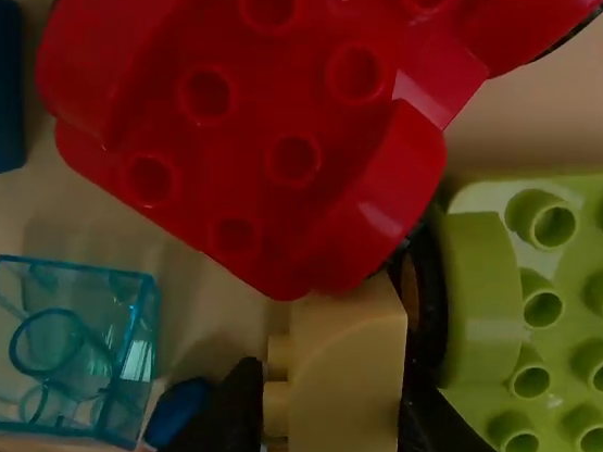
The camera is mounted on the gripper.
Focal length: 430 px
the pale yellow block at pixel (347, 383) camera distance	7.1 cm
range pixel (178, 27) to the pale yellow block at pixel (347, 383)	6.1 cm
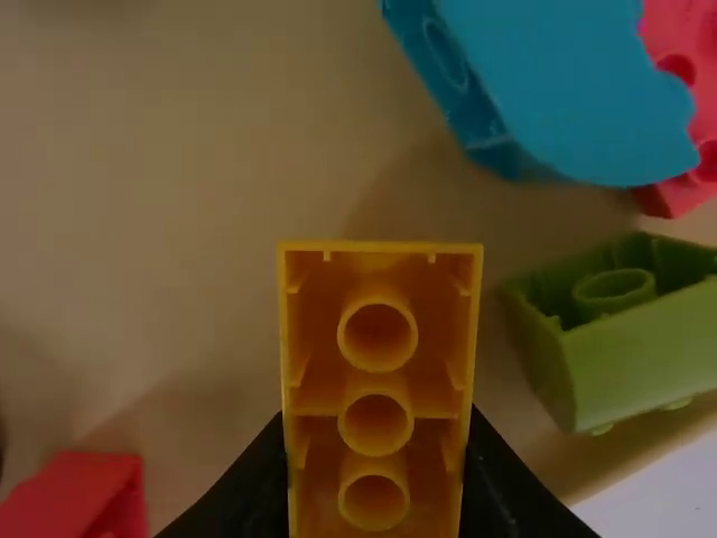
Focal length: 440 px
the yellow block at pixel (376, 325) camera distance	7.9 cm
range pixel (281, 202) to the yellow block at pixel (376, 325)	3.4 cm
